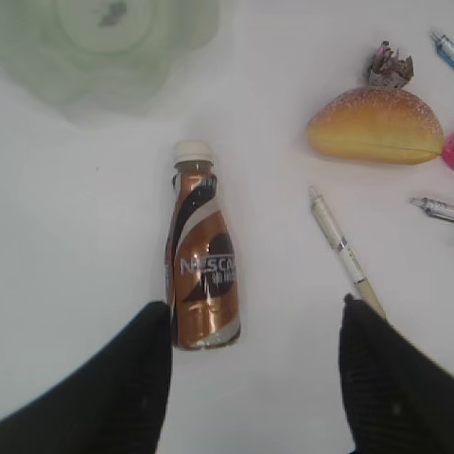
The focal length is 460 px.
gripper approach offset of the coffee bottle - 219 millimeters
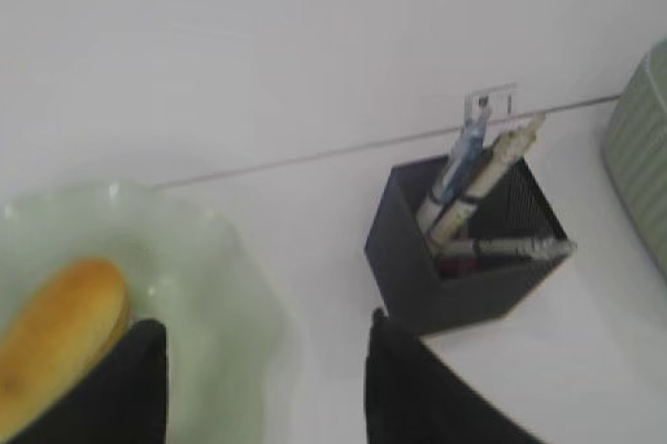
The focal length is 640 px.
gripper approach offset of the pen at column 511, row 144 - 209 millimeters
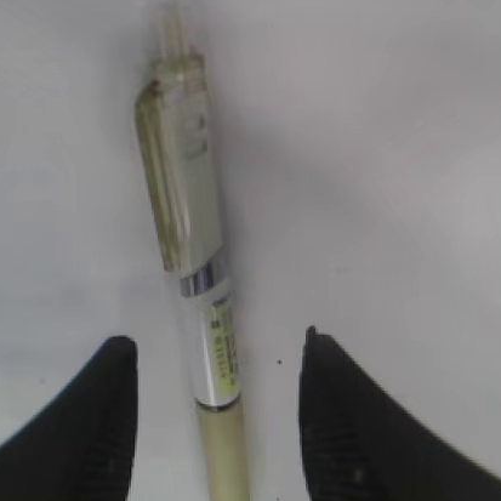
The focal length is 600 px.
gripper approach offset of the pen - 20 millimeters
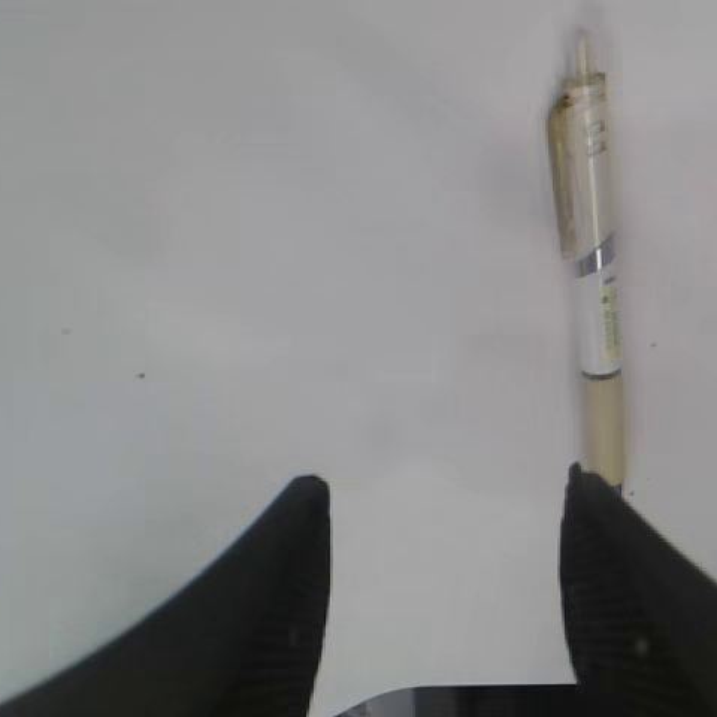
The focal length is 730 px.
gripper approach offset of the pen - 97 millimeters
